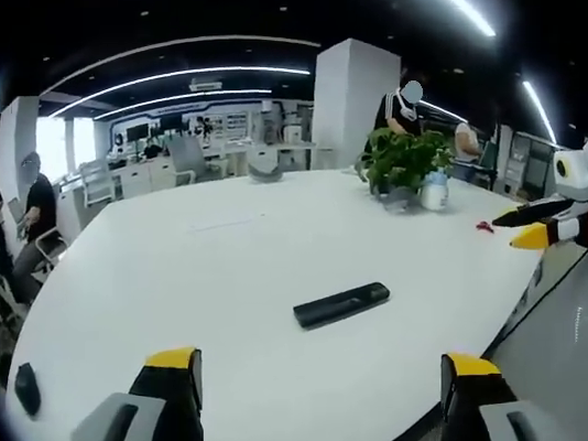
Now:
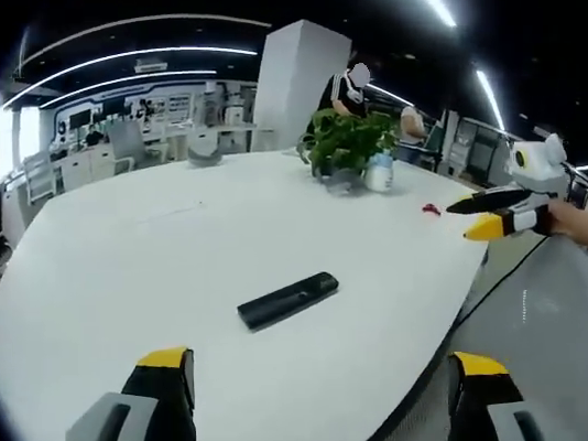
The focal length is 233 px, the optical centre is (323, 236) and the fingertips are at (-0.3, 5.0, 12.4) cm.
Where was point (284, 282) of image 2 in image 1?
[338, 290]
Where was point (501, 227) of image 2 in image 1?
[546, 236]
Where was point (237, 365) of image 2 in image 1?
[286, 360]
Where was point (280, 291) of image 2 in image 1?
[334, 296]
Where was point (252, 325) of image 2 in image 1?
[305, 325]
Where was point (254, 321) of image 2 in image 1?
[308, 321]
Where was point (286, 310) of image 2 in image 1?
[339, 313]
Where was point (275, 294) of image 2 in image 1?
[329, 299]
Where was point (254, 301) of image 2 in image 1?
[309, 304]
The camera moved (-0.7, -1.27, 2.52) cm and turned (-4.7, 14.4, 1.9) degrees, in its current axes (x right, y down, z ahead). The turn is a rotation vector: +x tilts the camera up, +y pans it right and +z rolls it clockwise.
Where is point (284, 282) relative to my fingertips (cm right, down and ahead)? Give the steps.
In image 1: (338, 290)
Lens distortion: small
Without the rotation = (338, 290) rotated by (4.7, -14.4, -1.9) degrees = (281, 271)
Parallax in y = 271 - 282 = -11 px
Pixels from centre = 271 - 236 = 35 px
Depth = (focal length * move down - pixels from centre * move ahead) / parallax = (233 * (-1.27) - 35 * 2.52) / (-11) = (-295.91 - 88.2) / (-11) = -384.11 / (-11) = 34.9 cm
Right of the camera ≈ -6.0 cm
Down from the camera ≈ 7.1 cm
Offset = (right, down, depth) - fingertips = (-6.0, 7.1, 34.9) - (-0.3, 5.0, 12.4) = (-5.7, 2.1, 22.5) cm
Would closing now pinch that exact spot? no
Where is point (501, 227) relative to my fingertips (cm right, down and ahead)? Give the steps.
In image 1: (546, 236)
Lens distortion: too large to triangulate
Depth by eye ≈ 21.7 cm
Right of the camera ≈ 21.1 cm
Down from the camera ≈ -1.0 cm
Offset = (right, down, depth) - fingertips = (21.1, -1.0, 21.7) - (-0.3, 5.0, 12.4) = (21.4, -6.0, 9.3) cm
Would closing now pinch that exact spot? no
